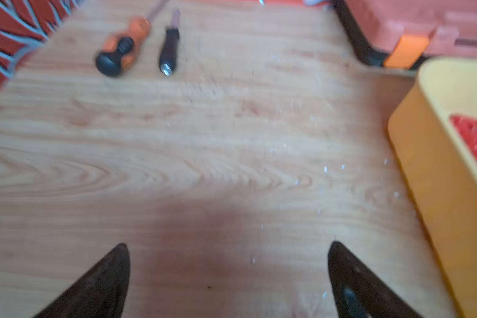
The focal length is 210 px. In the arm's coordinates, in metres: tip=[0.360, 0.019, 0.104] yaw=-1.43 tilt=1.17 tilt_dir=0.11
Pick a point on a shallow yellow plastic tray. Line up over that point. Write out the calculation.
Shallow yellow plastic tray: pixel (471, 212)
Going straight down, the gripper lands at: (221, 278)
Gap right in the image ~ 0.156 m
Gap up in the image ~ 0.026 m
Image right, in the arm's axes = (cos(yaw), sin(yaw)) = (cos(-1.43), sin(-1.43)) = (0.140, -0.990)
Image up, in the arm's axes = (-sin(yaw), cos(yaw)) = (0.990, 0.140)
Move = gap right * image right + gap up * image up = 0.156 * (0.140, -0.990) + 0.026 * (0.990, 0.140) = (0.048, -0.151) m
Target = tip + move = (0.360, 0.019) + (0.048, -0.151) = (0.408, -0.132) m
Length of the move = sqrt(0.048**2 + (-0.151)**2) = 0.158 m
Lined up before the move (within 0.02 m)? 0.158 >= 0.02, so no
